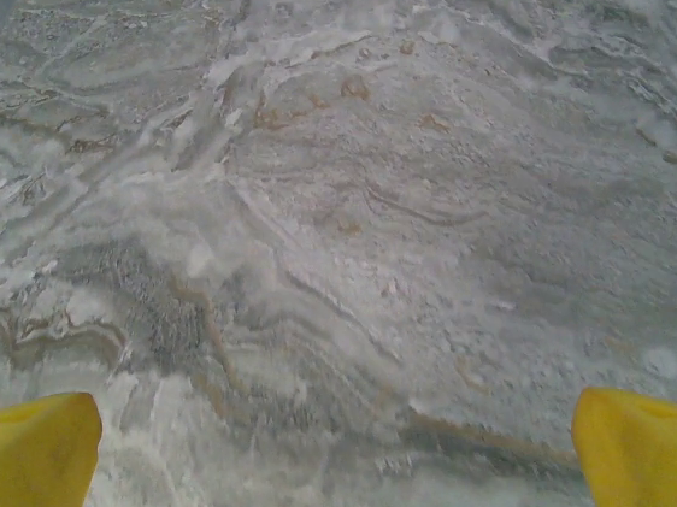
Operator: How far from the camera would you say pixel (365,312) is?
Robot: 0.184 m
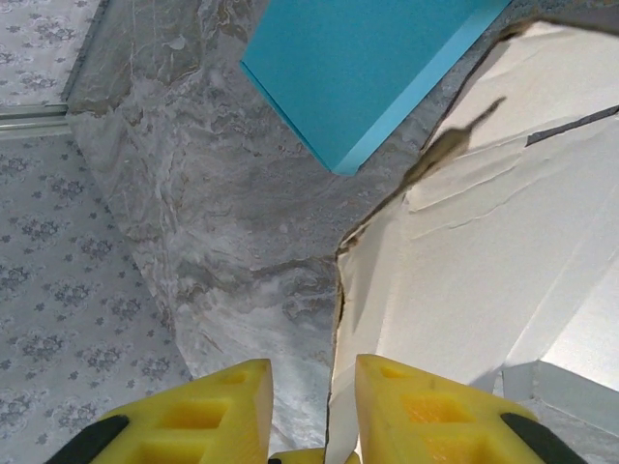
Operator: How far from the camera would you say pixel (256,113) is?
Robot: 0.376 m
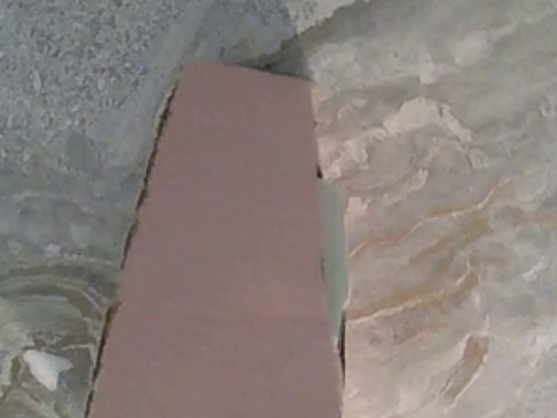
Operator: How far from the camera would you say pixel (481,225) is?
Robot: 0.186 m
